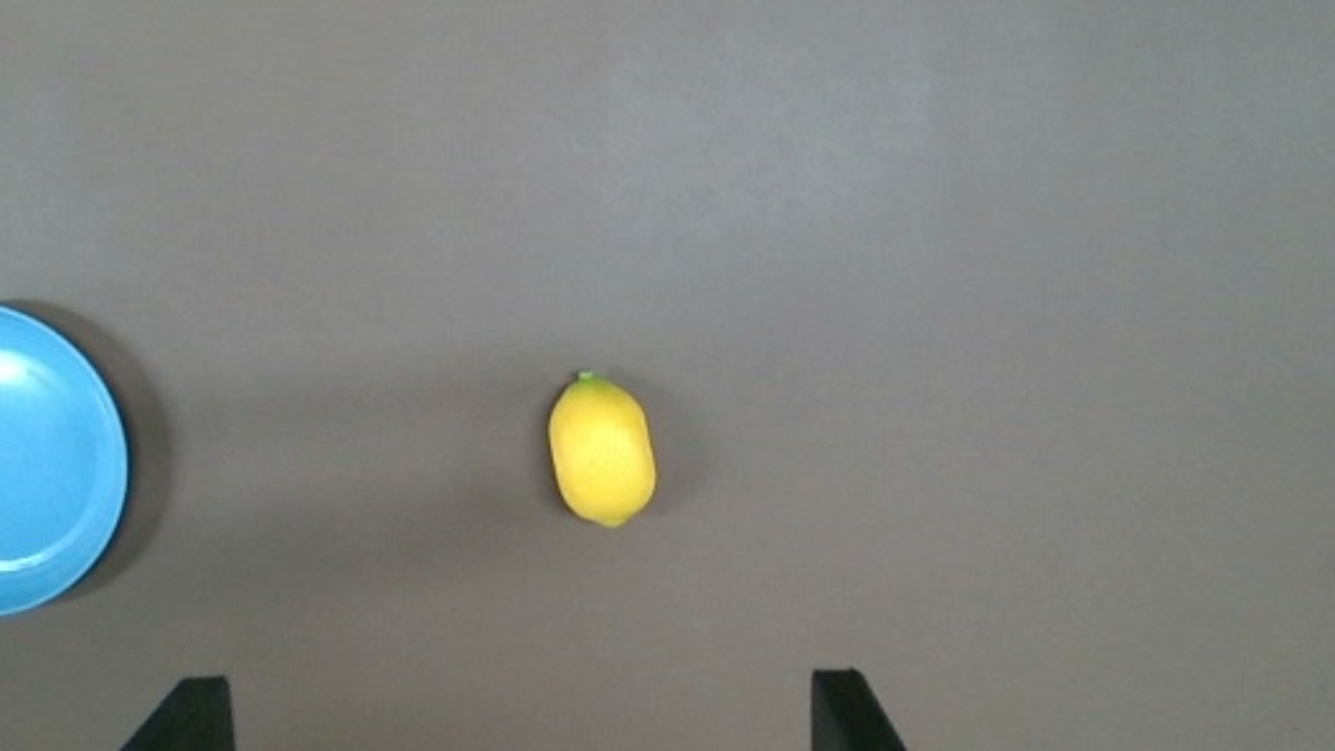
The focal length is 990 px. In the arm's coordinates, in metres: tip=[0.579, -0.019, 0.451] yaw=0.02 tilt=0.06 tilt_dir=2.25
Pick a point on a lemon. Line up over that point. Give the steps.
Lemon: at (597, 424)
Going straight down, the gripper lands at: (589, 380)
Offset right in the picture: about 0.005 m
Offset up in the picture: about -0.022 m
Picture right, in the arm's axes = (cos(yaw), sin(yaw)) = (cos(0.02), sin(0.02)) = (1.000, 0.020)
Picture up, in the arm's axes = (-sin(yaw), cos(yaw)) = (-0.020, 1.000)
Move = offset right * picture right + offset up * picture up = 0.005 * (1.000, 0.020) + (-0.022) * (-0.020, 1.000) = (0.005, -0.022) m
Goal = tip + move = (0.579, -0.019) + (0.005, -0.022) = (0.584, -0.041) m
Distance to move = sqrt(0.005^2 + (-0.022)^2) = 0.023 m
Already lined up (within 0.02 m)? 0.023 >= 0.02, so no
